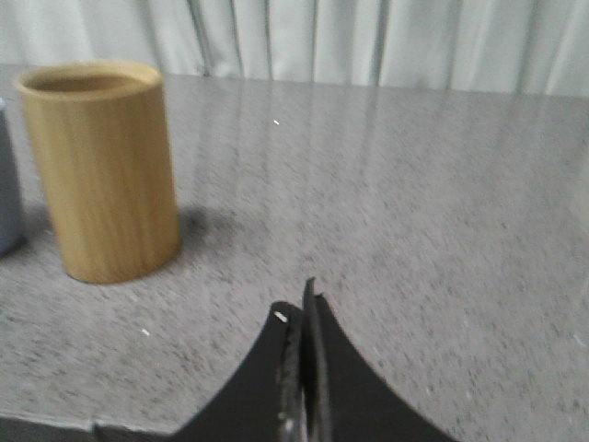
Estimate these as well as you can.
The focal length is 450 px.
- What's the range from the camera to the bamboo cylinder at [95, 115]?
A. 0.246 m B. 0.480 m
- A. 0.246 m
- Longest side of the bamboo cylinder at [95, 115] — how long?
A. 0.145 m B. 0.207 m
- A. 0.145 m
